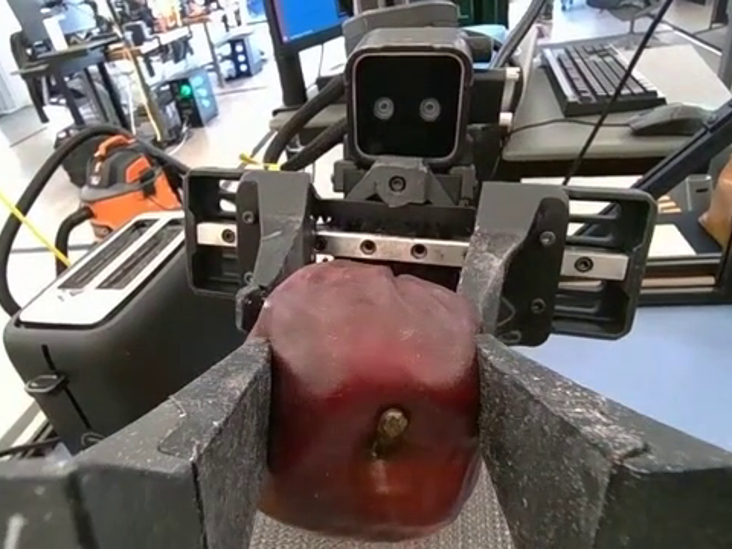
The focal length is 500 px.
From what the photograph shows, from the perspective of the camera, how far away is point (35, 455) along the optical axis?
0.491 m

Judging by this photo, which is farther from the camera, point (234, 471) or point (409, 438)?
point (409, 438)

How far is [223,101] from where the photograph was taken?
5029 millimetres

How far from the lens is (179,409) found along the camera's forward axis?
2.76 inches

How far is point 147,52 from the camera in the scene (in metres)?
4.266

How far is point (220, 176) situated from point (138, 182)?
8.292 feet

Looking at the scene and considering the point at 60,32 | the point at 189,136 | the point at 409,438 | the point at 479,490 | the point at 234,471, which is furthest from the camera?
the point at 189,136

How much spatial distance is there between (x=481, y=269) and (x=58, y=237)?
2.815 meters

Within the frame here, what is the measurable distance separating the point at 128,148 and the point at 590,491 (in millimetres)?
2872

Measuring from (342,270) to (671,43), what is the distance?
140.1 cm

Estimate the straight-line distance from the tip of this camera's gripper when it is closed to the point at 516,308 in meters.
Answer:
0.099

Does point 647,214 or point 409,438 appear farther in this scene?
point 647,214

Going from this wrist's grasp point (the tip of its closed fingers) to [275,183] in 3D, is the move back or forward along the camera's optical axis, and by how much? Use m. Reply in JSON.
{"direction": "forward", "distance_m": 0.079}

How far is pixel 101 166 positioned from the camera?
244.9cm

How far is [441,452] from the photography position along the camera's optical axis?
9.5 cm

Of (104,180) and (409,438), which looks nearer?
(409,438)

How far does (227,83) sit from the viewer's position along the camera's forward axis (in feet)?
17.479

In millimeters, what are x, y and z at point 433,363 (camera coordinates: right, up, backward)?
(13, -17, -96)

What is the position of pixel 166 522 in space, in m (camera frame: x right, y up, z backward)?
(-0.021, -0.026, -0.050)

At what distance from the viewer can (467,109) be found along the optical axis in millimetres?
206

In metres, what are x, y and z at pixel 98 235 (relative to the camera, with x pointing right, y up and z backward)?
(-1.436, 0.209, -2.542)

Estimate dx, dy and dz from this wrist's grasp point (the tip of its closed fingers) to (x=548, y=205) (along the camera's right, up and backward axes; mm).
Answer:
(61, 45, -68)

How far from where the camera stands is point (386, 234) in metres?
0.206

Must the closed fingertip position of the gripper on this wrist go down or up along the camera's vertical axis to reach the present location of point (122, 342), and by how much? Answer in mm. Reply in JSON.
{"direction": "down", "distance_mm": 34}

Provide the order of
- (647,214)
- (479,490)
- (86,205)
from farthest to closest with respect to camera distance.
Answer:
1. (86,205)
2. (479,490)
3. (647,214)

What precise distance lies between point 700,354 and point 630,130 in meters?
0.441

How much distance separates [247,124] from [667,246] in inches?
161.51
